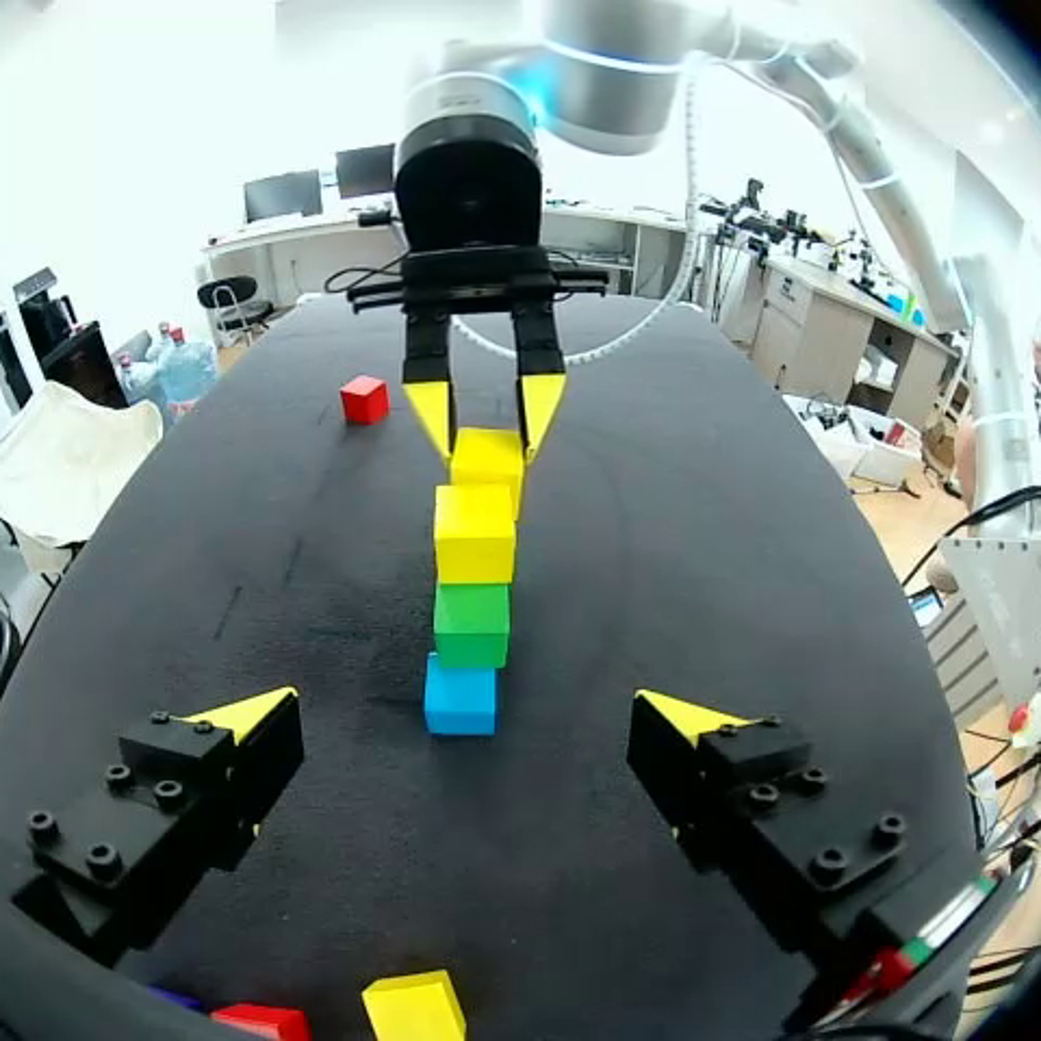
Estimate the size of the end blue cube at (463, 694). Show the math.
True size ≈ 3.0 cm
Edges: (426, 694), (495, 694)
Size in the image = 495 − 426 = 69 px
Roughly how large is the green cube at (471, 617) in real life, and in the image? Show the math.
True size ≈ 3.6 cm
Edges: (471, 584), (471, 666)
Size in the image = 666 − 584 = 82 px
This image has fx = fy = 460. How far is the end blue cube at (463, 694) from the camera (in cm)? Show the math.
Distance from the camera = focal length × true size / size in the image = 460 × 3.0 / 69 = 20.0 cm
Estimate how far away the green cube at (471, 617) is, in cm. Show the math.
Distance from the camera = focal length × true size / size in the image = 460 × 3.6 / 82 = 20.2 cm
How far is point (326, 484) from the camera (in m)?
0.337
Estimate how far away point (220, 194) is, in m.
2.141
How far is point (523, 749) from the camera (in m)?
0.198
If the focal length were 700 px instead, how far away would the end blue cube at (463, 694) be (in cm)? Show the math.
Distance from the camera = focal length × true size / size in the image = 700 × 3.0 / 69 = 30.4 cm
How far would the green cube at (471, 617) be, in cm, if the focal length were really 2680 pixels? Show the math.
Distance from the camera = focal length × true size / size in the image = 2680 × 3.6 / 82 = 117.7 cm
